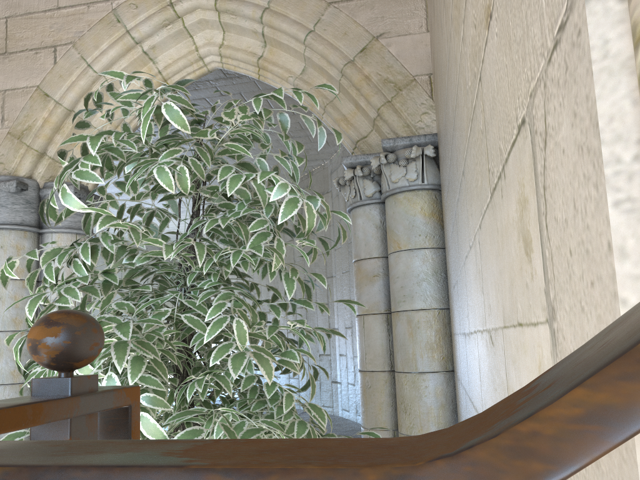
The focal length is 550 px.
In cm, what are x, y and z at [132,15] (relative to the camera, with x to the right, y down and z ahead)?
(-87, -116, 256)

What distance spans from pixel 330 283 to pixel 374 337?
5034 millimetres

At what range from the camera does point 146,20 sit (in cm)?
254

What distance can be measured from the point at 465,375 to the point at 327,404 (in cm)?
620

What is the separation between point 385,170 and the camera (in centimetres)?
219

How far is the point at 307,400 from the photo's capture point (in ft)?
25.3

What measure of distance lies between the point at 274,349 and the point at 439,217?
41.7 inches

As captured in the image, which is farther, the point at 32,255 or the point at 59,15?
the point at 59,15

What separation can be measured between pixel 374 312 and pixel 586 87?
207 cm

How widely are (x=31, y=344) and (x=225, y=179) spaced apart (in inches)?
38.3

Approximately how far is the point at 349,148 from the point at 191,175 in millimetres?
1508

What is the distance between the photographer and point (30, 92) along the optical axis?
262 centimetres

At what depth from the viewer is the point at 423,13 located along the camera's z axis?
7.49ft

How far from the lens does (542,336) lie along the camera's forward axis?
353 mm

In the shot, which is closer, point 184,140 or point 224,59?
point 184,140

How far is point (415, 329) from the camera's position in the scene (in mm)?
2079

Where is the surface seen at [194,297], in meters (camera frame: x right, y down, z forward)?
(-0.23, 0.06, 1.00)

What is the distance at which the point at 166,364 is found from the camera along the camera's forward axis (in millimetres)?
1189

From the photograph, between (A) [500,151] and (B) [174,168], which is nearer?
(A) [500,151]

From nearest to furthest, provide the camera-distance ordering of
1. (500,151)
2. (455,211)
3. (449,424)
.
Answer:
(500,151) → (455,211) → (449,424)

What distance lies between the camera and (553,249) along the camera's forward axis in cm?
30

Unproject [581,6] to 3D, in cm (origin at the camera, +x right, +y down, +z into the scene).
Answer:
(11, -11, 22)

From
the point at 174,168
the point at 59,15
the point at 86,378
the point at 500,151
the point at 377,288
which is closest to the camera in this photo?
the point at 86,378
